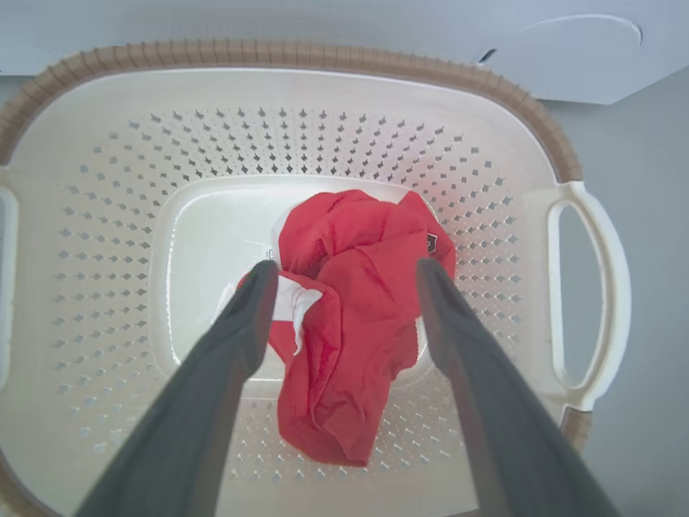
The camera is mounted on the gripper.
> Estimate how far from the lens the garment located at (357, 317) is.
roughly 25.6 centimeters
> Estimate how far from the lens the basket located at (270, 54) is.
roughly 18.4 centimeters
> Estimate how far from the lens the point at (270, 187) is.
roughly 33.0 centimeters
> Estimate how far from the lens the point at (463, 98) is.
roughly 20.0 centimeters
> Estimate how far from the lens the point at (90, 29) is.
roughly 23.6 centimeters
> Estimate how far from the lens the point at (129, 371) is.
roughly 25.5 centimeters
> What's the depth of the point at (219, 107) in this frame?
roughly 22.4 centimeters
